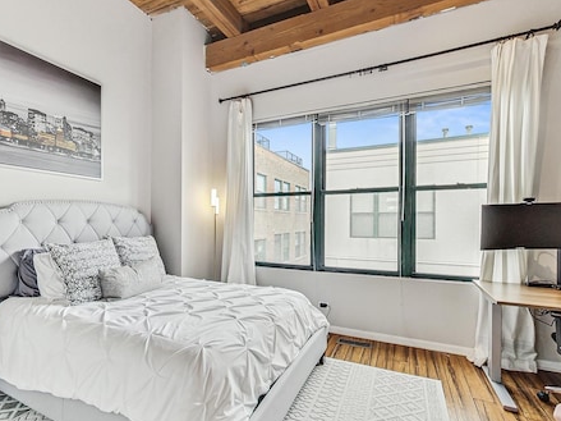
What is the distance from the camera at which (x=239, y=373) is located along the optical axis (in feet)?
4.51

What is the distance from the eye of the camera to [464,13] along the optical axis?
10.1 feet

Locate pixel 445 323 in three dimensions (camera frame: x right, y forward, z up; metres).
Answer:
(1.52, 3.04, -1.06)

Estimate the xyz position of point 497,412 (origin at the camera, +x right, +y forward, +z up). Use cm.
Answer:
(138, 207, -130)

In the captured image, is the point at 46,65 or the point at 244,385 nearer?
the point at 244,385

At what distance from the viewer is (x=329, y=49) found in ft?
11.7

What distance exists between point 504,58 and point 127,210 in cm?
364

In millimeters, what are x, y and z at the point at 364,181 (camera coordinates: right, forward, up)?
(874, 3488, 300)

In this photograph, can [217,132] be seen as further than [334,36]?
Yes

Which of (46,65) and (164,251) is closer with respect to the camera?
(46,65)

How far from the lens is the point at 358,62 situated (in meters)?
3.45

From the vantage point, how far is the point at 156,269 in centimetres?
251

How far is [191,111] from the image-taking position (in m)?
3.66

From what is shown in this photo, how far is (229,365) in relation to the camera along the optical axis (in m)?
1.35

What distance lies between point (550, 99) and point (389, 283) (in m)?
2.00

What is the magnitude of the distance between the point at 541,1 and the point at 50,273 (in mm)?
4291

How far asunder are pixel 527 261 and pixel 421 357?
1184mm

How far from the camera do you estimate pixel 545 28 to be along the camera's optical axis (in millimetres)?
2789

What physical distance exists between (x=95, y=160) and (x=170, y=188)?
2.67 ft

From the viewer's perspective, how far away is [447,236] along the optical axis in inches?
124

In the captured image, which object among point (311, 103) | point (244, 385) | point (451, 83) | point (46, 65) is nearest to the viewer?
point (244, 385)

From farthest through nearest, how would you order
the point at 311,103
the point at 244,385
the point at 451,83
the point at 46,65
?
the point at 311,103 → the point at 451,83 → the point at 46,65 → the point at 244,385

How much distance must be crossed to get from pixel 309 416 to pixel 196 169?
2789 mm
